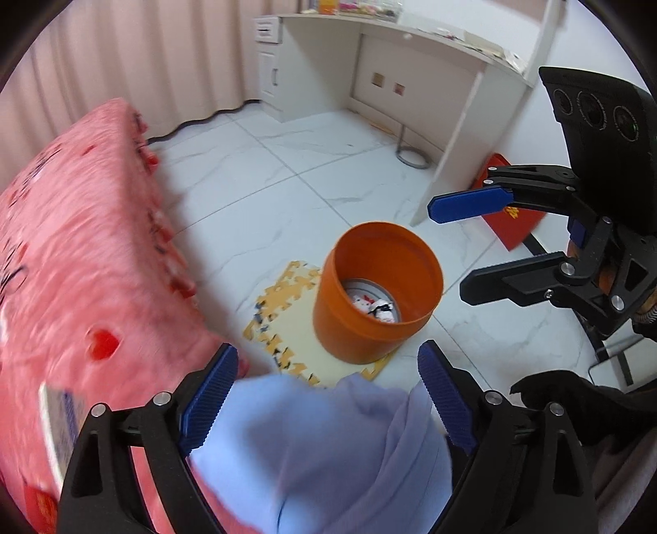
From this vantage point, how far off is the yellow-edged puzzle mat at (287, 324) in m? 0.680 m
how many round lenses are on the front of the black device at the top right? there are three round lenses on it.
Determine whether the pale blue cloth at (328, 447) is positioned farther from the camera than the orange bin at (369, 328). No
Tell me the distance from the camera to the point at (529, 194). Answer in m. 0.120 m
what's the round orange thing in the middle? it's an open bin or bucket with a few bits inside.
how about the white tiled floor at (267, 173), is it farther than 2 m from the camera No
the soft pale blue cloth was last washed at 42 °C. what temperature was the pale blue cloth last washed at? 42 °C
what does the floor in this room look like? white marble-look tiles
